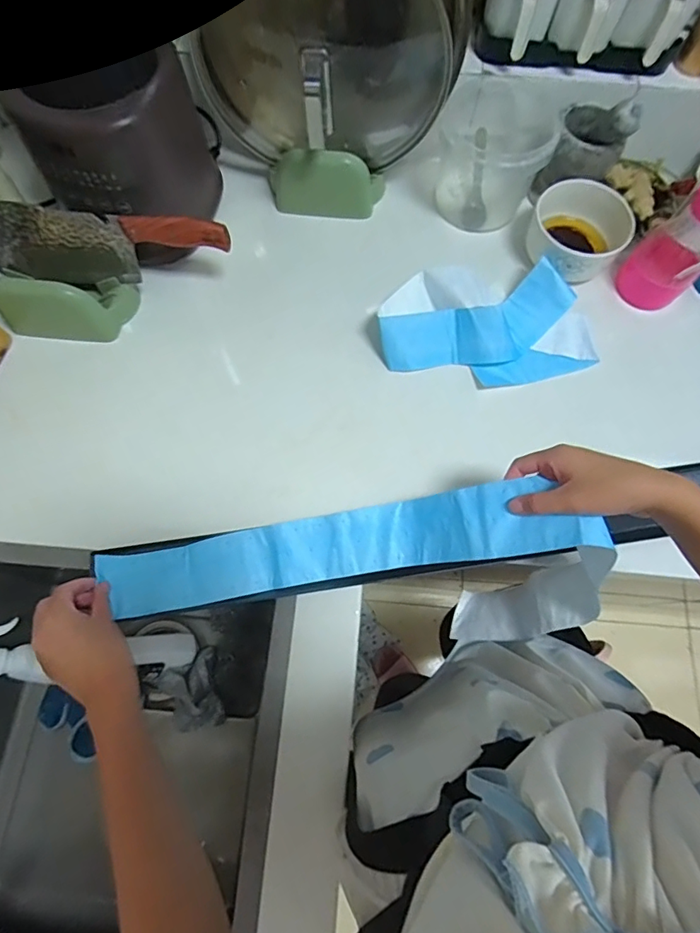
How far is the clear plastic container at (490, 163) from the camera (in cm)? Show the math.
Opposite edges: (487, 73), (487, 232)
Actual size ≈ 21.6 cm
Size in pixels = 232 - 73 = 159 px
Focal length ≈ 490 px
Distance = focal length · actual size / size in pixels = 490 · 21.6 / 159 = 66.6 cm
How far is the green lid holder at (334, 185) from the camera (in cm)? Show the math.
Opposite edges: (269, 180), (384, 188)
Actual size ≈ 15.8 cm
Size in pixels = √((384 - 269)² + (188 - 180)²) = 115 px
Distance = focal length · actual size / size in pixels = 490 · 15.8 / 115 = 67.3 cm
